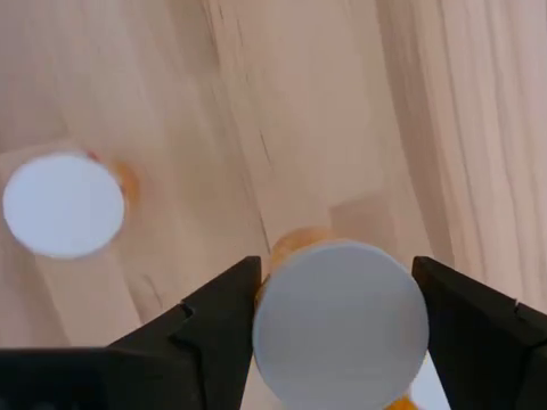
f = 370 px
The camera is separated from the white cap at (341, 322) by 8.5 cm.
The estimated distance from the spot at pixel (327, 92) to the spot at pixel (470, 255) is 17.1 cm.
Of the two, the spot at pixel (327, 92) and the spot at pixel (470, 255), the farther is the spot at pixel (470, 255).
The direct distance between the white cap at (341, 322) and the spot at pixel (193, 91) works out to 18.0 cm.
